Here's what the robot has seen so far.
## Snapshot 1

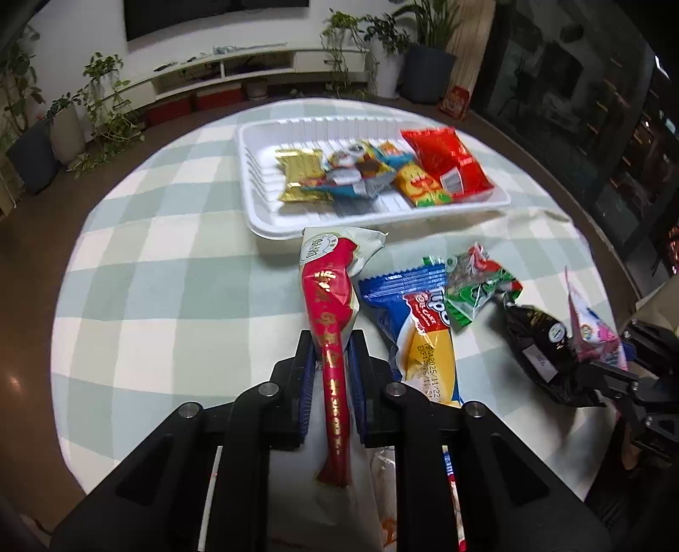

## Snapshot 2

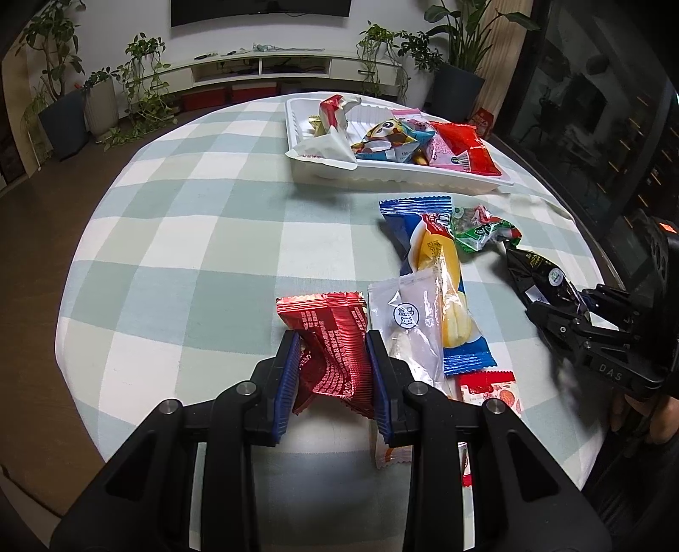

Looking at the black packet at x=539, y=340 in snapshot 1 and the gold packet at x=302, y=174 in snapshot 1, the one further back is the gold packet.
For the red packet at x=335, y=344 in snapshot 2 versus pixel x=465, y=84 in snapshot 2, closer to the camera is the red packet at x=335, y=344 in snapshot 2.
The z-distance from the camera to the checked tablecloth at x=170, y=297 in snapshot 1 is 6.7 in.
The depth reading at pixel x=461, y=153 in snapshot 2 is 11.1 in.
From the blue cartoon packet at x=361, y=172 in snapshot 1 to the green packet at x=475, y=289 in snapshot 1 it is 5.0 in.
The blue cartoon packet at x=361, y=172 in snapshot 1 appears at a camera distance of 7.6 in.
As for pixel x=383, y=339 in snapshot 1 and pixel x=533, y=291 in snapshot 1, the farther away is pixel x=533, y=291 in snapshot 1.
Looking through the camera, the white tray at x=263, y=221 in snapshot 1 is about 6.8 in away.
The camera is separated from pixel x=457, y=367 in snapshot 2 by 5.2 in.
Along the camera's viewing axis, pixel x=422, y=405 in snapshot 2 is 2.8 in out.
